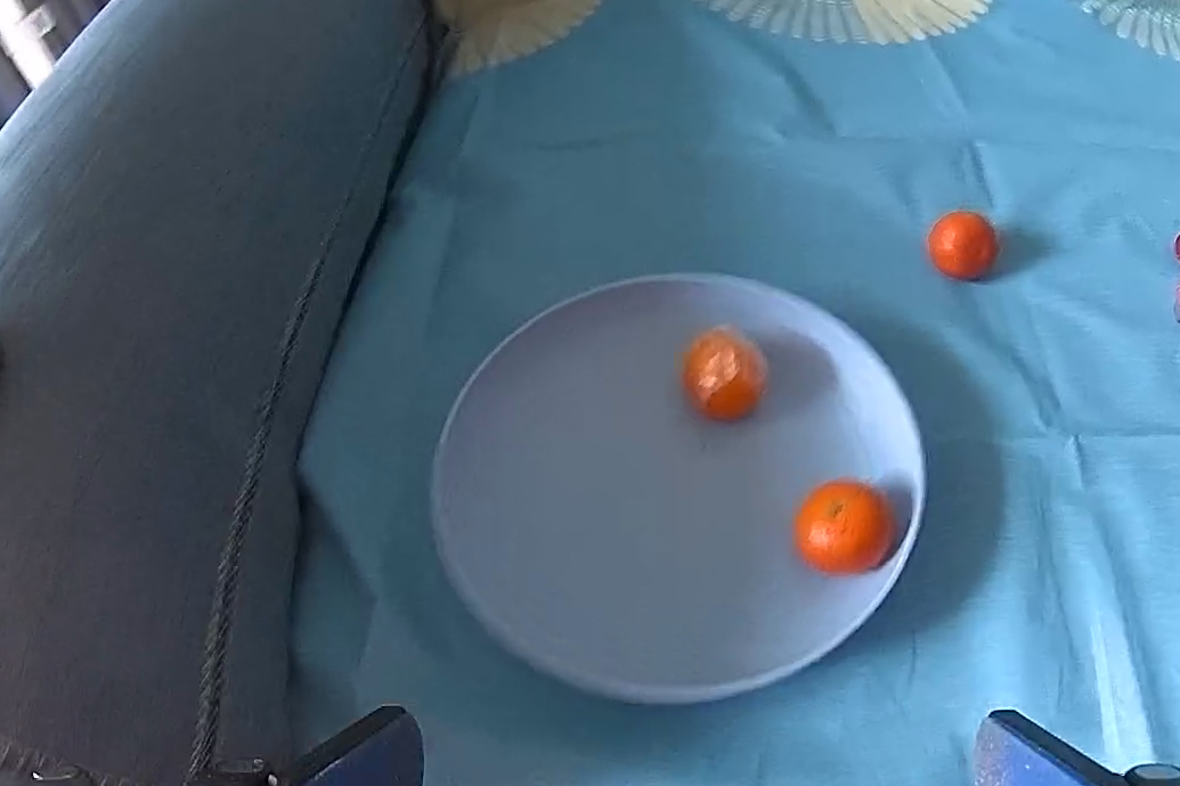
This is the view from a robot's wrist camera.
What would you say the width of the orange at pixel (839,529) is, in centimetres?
3.8 centimetres
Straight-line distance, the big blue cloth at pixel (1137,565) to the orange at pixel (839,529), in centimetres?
14.1 centimetres
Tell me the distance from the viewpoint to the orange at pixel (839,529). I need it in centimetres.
31.9 centimetres
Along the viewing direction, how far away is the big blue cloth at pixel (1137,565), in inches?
13.3 inches
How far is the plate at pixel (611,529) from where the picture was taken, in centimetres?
34.7 centimetres
